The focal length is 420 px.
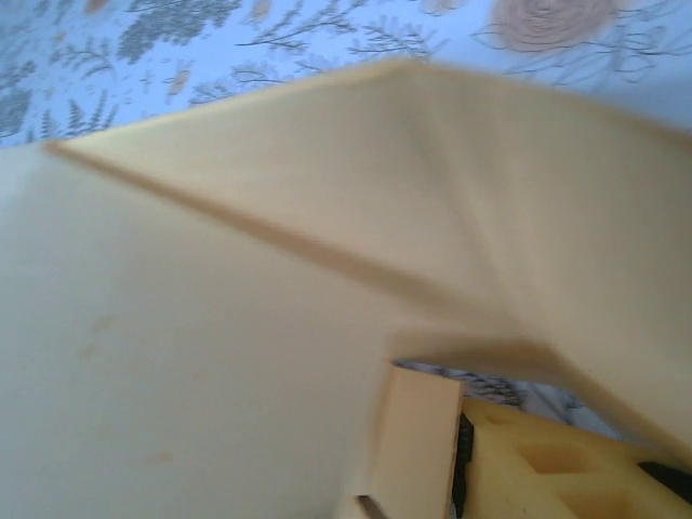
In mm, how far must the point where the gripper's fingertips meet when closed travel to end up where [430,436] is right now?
21

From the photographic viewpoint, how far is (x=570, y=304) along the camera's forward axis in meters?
0.11

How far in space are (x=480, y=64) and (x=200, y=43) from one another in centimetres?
17.6

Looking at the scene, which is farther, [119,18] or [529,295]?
[119,18]

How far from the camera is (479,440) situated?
7.1 cm

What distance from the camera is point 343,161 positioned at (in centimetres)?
15.2

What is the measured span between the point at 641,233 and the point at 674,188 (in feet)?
0.05

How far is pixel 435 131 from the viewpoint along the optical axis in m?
0.14

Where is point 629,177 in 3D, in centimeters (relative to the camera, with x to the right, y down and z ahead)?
(7.7, -2.2, 11.5)

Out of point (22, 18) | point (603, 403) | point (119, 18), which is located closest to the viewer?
point (603, 403)

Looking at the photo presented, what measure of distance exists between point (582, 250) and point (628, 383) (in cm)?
3.5

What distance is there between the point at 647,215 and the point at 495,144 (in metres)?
0.05

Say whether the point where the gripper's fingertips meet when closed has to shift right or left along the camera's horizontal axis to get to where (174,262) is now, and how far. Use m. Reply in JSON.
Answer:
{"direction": "left", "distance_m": 0.070}

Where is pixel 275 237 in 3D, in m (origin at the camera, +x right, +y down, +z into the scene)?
(-0.026, -0.008, 0.149)

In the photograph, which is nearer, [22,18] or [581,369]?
[581,369]

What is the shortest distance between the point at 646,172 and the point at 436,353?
76 millimetres

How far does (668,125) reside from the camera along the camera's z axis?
0.376 ft

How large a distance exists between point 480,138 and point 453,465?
10.1cm

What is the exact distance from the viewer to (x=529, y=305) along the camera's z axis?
112mm

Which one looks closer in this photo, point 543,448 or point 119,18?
point 543,448

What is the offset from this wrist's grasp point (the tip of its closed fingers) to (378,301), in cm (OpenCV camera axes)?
(0.8, -2.3, 3.4)

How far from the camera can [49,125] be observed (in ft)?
1.02

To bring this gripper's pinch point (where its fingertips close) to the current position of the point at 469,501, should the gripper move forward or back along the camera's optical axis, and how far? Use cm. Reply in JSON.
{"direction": "back", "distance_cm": 1.7}

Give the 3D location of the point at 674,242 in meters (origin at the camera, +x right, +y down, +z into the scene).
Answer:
(0.082, -0.004, 0.105)

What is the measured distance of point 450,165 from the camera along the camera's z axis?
0.14m

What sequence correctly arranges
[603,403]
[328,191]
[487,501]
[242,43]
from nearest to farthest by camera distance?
[487,501], [603,403], [328,191], [242,43]

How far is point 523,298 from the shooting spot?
11.3 cm
